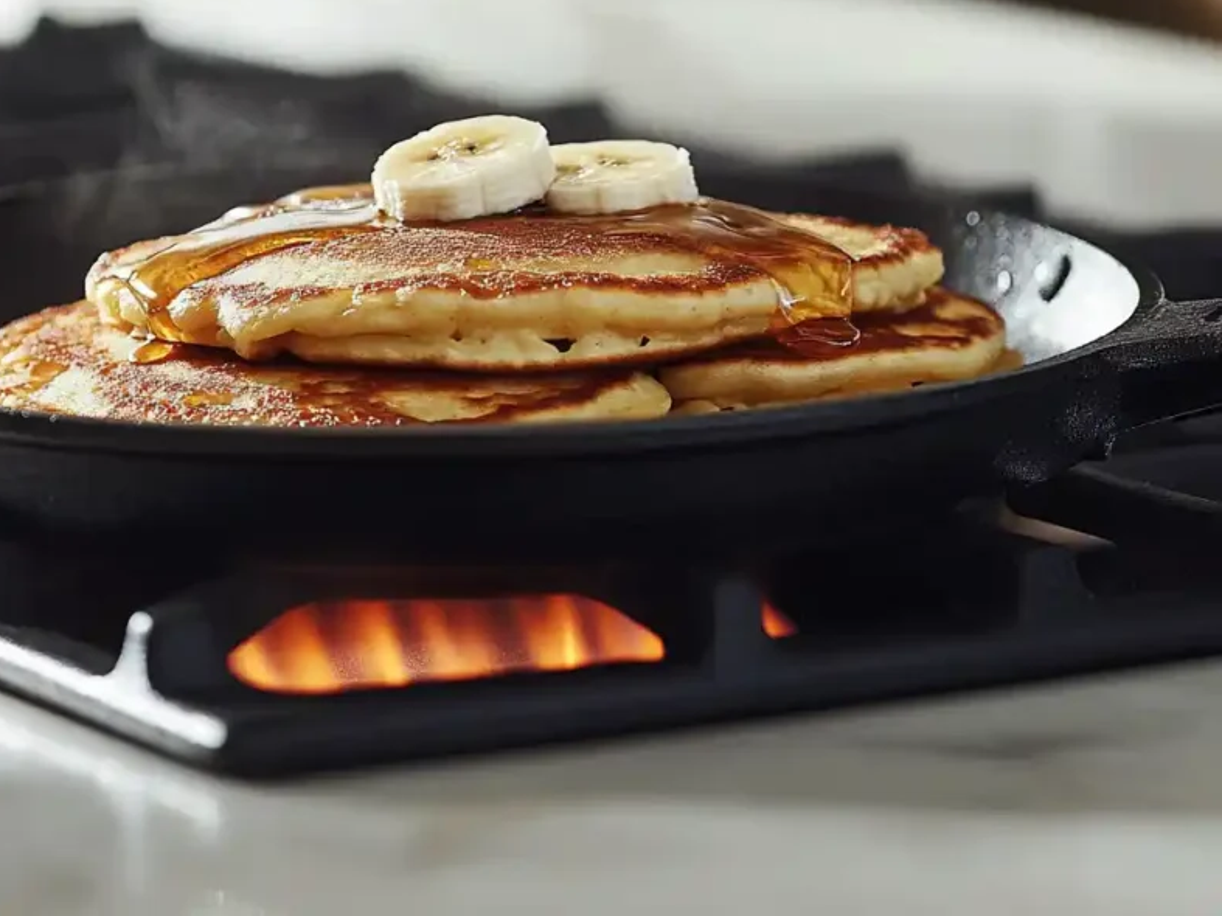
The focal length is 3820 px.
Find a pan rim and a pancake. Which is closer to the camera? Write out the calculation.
Pan rim: pixel (356, 443), depth ≈ 58.9 cm
Pancake: pixel (499, 281), depth ≈ 65.1 cm
Compare the depths: 58.9 < 65.1
Closer to the camera: pan rim
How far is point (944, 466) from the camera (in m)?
0.623
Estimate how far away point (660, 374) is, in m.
0.670
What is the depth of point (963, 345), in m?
0.686
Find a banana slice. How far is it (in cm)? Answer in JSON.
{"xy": [466, 171], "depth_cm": 70.3}
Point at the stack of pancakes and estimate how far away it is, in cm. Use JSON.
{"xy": [483, 322], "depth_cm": 64.8}
